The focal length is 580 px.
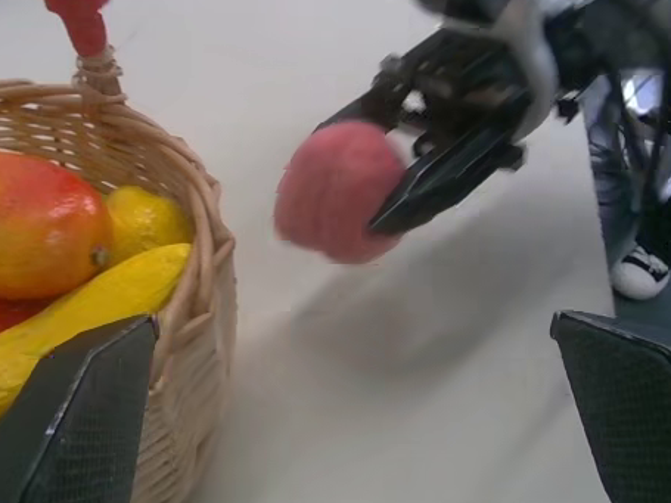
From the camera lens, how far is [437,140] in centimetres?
27.9

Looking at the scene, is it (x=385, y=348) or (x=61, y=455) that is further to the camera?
(x=385, y=348)

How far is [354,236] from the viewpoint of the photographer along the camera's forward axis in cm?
25.3

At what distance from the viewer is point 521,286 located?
0.325 metres

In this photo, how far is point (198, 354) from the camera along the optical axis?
0.168 metres

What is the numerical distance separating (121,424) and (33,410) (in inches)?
0.73

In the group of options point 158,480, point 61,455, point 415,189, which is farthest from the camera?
point 415,189

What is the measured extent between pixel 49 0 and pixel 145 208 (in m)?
0.086

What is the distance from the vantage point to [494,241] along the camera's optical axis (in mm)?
350

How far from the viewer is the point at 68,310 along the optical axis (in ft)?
0.632

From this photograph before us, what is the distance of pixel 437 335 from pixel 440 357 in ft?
0.045

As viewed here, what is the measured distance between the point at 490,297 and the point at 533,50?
0.125 metres

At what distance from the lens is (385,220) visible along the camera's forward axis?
0.242 metres

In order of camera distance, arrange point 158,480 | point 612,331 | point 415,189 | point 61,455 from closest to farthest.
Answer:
point 61,455, point 612,331, point 158,480, point 415,189

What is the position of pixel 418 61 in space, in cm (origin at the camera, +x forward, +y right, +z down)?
(27.3, 3.7, -8.6)

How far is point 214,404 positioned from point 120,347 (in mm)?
115

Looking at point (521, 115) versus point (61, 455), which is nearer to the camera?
point (61, 455)

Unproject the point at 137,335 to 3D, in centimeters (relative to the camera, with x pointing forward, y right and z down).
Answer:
(8.9, -3.1, 1.3)

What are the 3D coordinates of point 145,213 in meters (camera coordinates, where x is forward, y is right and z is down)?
(0.241, -0.080, -0.016)

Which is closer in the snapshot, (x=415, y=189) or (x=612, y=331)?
(x=612, y=331)

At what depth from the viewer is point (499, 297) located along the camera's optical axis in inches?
12.45

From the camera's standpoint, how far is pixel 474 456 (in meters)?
0.246

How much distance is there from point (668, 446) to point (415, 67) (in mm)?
227
